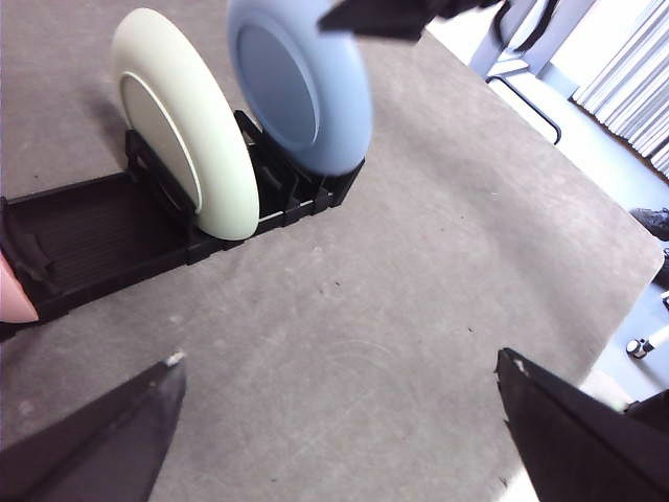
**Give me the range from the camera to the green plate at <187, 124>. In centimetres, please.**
33 centimetres

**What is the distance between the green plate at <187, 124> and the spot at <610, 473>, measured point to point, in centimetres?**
32 centimetres

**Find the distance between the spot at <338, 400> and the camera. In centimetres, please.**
43 centimetres

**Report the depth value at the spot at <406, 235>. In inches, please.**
24 inches

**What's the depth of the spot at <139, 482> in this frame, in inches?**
4 inches

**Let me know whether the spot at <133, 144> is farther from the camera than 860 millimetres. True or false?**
false

